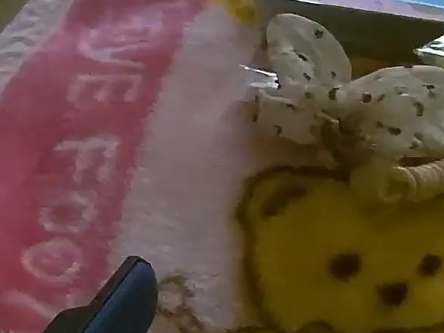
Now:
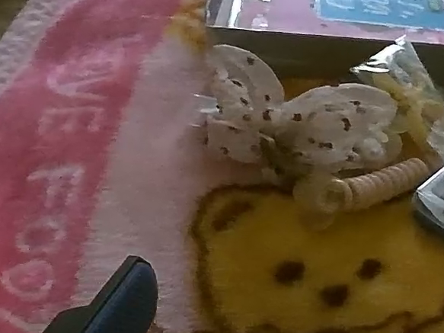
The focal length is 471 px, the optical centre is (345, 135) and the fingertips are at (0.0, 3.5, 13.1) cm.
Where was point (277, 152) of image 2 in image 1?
[339, 134]
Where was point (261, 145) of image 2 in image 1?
[321, 127]
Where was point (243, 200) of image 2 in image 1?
[295, 184]
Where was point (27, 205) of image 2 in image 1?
[53, 179]
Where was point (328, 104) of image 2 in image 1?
[400, 86]
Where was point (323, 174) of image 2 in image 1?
[383, 161]
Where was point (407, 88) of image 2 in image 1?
out of view
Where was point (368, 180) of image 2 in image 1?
[431, 170]
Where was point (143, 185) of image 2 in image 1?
[184, 163]
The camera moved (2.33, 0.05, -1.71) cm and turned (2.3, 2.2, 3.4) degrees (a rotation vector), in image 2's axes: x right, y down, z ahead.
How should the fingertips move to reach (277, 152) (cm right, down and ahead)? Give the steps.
Match in image 1: (339, 134)
Lens distortion: small
With the camera's turn undone = (339, 134) rotated by (-2.3, -2.2, -3.4) degrees = (321, 154)
Shift in x = 321 − 277 = 44 px
Pixels from centre = 321 − 345 = -24 px
Depth = (focal length × move right − pixels from centre × move ahead) ÷ shift = (471 × 2.33 − (-24) × (-1.71)) ÷ 44 = (1097.43 − 41.04) ÷ 44 = 1056.39 ÷ 44 = 24.0 cm
Right of the camera = (x − centre x) × depth ÷ focal length = (277 − 345) × 24.0 ÷ 471 = -3.5 cm
Down from the camera = (y − centre y) × depth ÷ focal length = (152 − 135) × 24.0 ÷ 471 = 0.9 cm
From the fingertips = (right, down, depth) − fingertips = (-3.5, 0.9, 24.0) − (0.0, 3.5, 13.1) = (-3.5, -2.6, 10.9) cm
Is that point where the fingertips would close? no
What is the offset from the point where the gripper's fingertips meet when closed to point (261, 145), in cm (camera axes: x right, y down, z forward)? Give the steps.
Match in image 1: (321, 127)
Lens distortion: small
With the camera's turn undone = (321, 127) rotated by (-2.3, -2.2, -3.4) degrees = (303, 148)
Shift in x = 303 − 261 = 42 px
Pixels from centre = 303 − 345 = -42 px
Depth = (focal length × move right − pixels from centre × move ahead) ÷ shift = (471 × 2.33 − (-42) × (-1.71)) ÷ 42 = (1097.43 − 71.82) ÷ 42 = 1025.61 ÷ 42 = 24.4 cm
Right of the camera = (x − centre x) × depth ÷ focal length = (261 − 345) × 24.4 ÷ 471 = -4.4 cm
Down from the camera = (y − centre y) × depth ÷ focal length = (145 − 135) × 24.4 ÷ 471 = 0.5 cm
From the fingertips = (right, down, depth) − fingertips = (-4.4, 0.5, 24.4) − (0.0, 3.5, 13.1) = (-4.4, -3.0, 11.3) cm
Is that point where the fingertips would close? no
